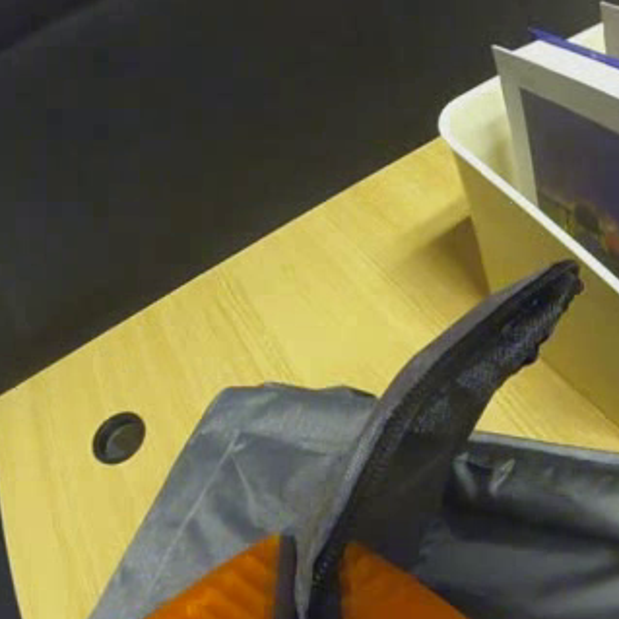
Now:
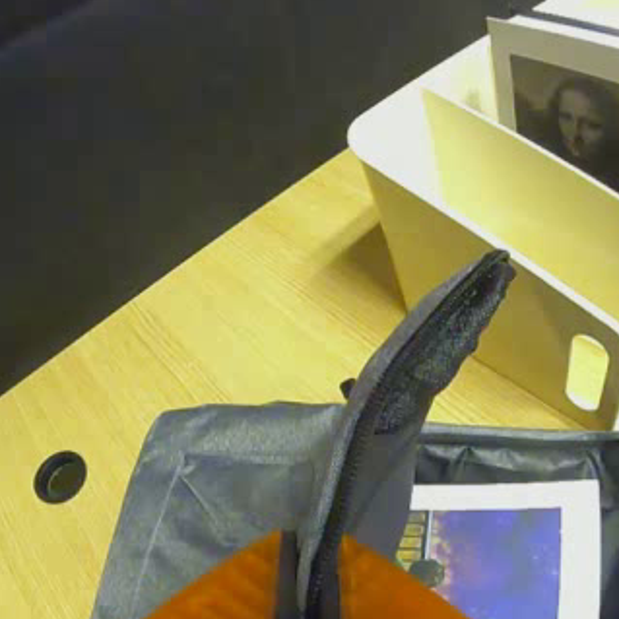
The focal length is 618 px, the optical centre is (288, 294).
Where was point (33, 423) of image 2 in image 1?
[103, 381]
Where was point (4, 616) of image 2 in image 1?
[40, 572]
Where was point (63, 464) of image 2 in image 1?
[124, 425]
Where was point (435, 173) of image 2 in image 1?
hidden
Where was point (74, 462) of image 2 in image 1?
[135, 424]
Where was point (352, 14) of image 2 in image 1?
out of view
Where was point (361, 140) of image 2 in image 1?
[454, 123]
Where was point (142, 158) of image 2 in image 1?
[236, 125]
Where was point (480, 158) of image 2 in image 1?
hidden
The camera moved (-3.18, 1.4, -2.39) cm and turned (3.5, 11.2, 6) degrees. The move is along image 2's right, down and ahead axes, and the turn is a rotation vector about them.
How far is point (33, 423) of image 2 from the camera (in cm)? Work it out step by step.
In image 1: (103, 381)
Lens distortion: too large to triangulate
Depth ≈ 58.1 cm
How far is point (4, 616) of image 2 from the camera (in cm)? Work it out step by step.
In image 1: (40, 572)
Lens distortion: too large to triangulate
Depth ≈ 43.6 cm
